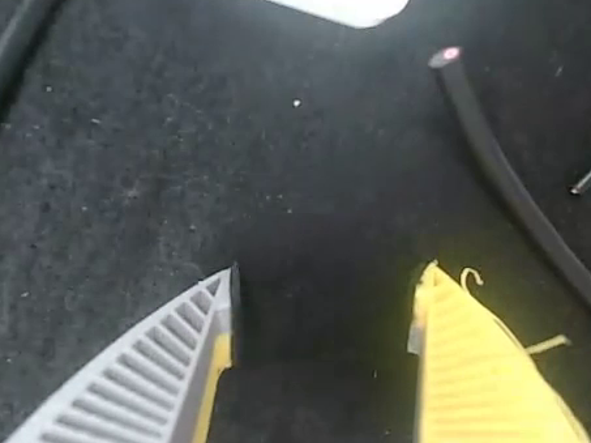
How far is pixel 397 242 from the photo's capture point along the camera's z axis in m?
0.115

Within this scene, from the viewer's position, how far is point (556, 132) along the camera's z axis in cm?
11.2

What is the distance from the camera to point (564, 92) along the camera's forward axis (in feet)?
0.363

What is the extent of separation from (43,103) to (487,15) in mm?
82

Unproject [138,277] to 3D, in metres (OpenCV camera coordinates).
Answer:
(-0.030, 0.011, 0.115)

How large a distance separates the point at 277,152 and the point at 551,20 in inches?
2.22

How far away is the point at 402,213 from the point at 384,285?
0.59 inches

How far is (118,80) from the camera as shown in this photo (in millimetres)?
106

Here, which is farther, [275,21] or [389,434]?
[389,434]

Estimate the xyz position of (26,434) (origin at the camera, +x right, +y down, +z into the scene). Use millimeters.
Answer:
(-36, 29, 81)

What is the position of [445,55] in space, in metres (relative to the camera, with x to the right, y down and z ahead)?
(0.027, -0.030, 0.107)

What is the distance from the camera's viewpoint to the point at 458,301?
105 millimetres

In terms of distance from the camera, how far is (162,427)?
8.4 centimetres

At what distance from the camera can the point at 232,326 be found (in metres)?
0.111

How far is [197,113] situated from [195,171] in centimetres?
1.1

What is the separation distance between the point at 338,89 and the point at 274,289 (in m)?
0.040

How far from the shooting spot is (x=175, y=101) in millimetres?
107

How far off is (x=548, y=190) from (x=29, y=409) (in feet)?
0.365

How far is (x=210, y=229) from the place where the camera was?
11.3cm
